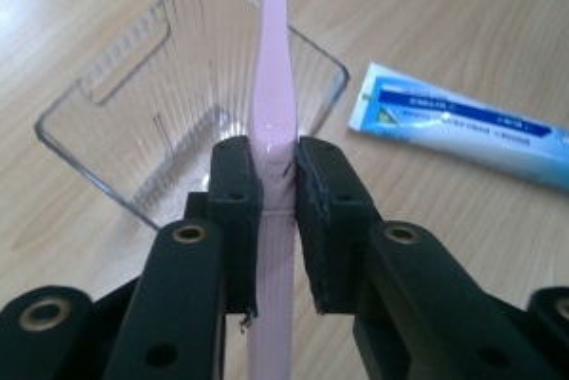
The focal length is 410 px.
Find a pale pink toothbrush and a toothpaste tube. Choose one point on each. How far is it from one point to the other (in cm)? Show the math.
Pale pink toothbrush: pixel (272, 116), depth ~ 11.4 cm
Toothpaste tube: pixel (406, 111), depth ~ 28.0 cm
Offset across the image ~ 10.7 cm
Depth offset = 28.0 - 11.4 = 16.6 cm
Straight-line distance = sqrt(offset across the image**2 + depth offset**2) = sqrt(10.7**2 + 16.6**2) = 19.7 cm
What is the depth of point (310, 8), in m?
0.330
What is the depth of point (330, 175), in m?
0.092
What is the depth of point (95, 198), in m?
0.272
